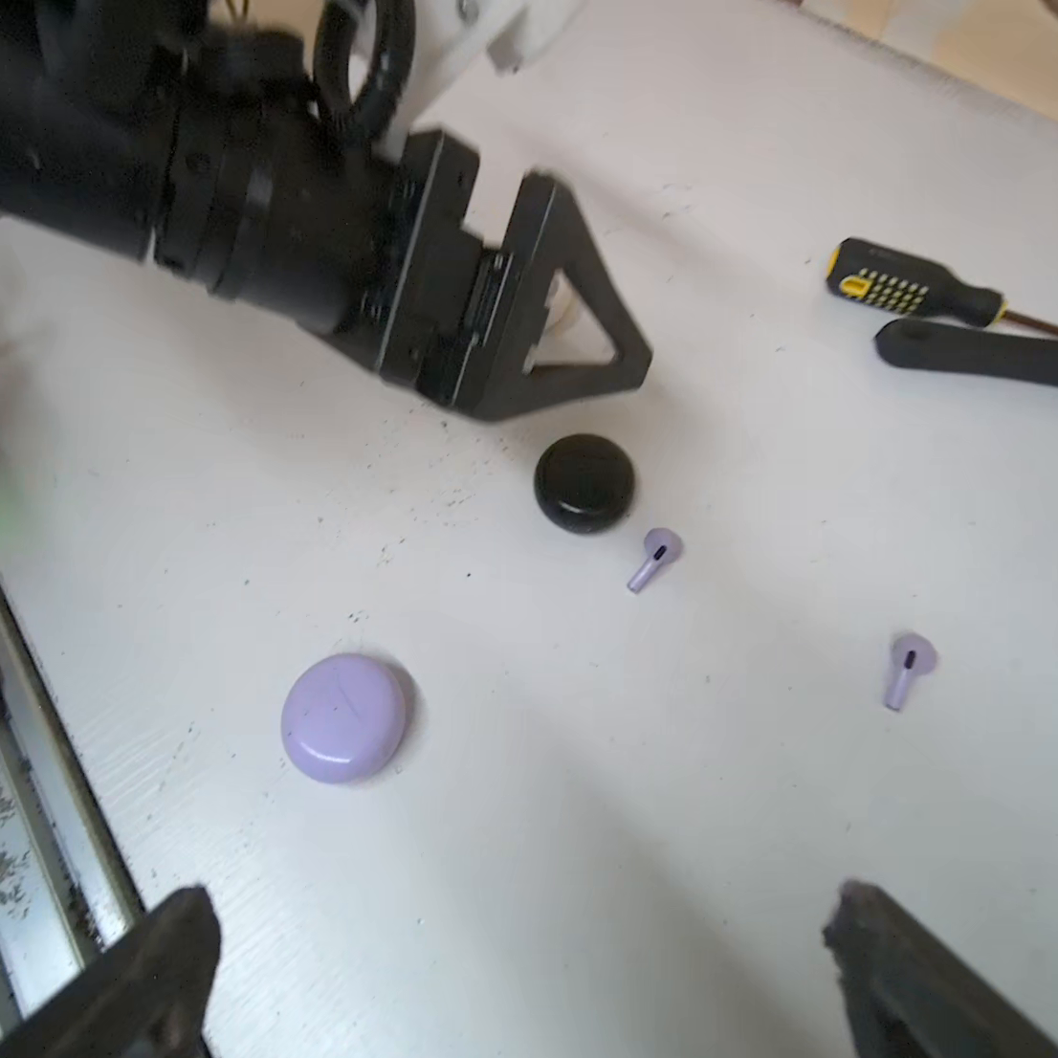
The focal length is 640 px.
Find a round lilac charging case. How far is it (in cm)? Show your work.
Pixel: (344, 707)
Opposite edges: (281, 724), (405, 712)
Apparent size = sqrt((405 - 281)**2 + (724 - 712)**2) = 125 px
Real size ~ 4.8 cm
Distance = focal length * real size / apparent size = 640 * 4.8 / 125 = 24.6 cm
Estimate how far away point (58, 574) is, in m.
0.313
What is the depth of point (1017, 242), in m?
0.402
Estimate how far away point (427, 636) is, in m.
0.291
